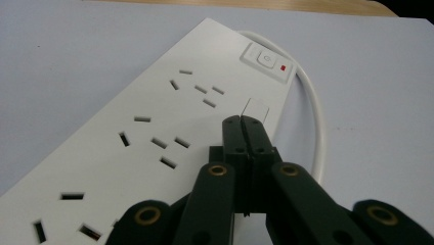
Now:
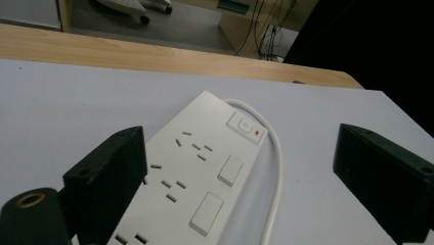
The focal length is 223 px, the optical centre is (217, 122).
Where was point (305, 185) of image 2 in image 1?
[348, 134]
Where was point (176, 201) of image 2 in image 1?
[176, 167]
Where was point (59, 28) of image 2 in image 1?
out of view
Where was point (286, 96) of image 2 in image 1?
[311, 28]
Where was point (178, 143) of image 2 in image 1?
[174, 85]
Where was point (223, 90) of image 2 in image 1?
[231, 22]
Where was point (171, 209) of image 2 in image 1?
[169, 179]
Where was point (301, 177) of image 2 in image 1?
[341, 124]
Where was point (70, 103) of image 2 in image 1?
[18, 45]
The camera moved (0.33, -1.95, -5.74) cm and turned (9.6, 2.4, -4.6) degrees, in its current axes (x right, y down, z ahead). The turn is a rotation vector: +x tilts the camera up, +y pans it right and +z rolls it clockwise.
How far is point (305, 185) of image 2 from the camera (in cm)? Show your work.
Same point in image 1: (348, 134)
Lens distortion: small
Without the rotation = (348, 134) rotated by (-9.6, -2.4, 4.6) degrees = (336, 182)
Parallax in x = 336 - 305 = 31 px
Pixels from centre = 336 - 217 = 119 px
Depth = (focal length * move right - pixels from centre * move ahead) / parallax = (223 * 0.33 - 119 * (-5.74)) / 31 = (73.59 - (-683.06)) / 31 = 756.65 / 31 = 24.4 cm
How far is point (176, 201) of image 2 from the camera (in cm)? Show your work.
Same point in image 1: (176, 167)
Lens distortion: small
Without the rotation = (176, 167) rotated by (-9.6, -2.4, 4.6) degrees = (159, 204)
Parallax in x = 159 - 176 = -17 px
Pixels from centre = 159 - 217 = -58 px
Depth = (focal length * move right - pixels from centre * move ahead) / parallax = (223 * 0.33 - (-58) * (-5.74)) / (-17) = (73.59 - 332.92) / (-17) = -259.33 / (-17) = 15.3 cm
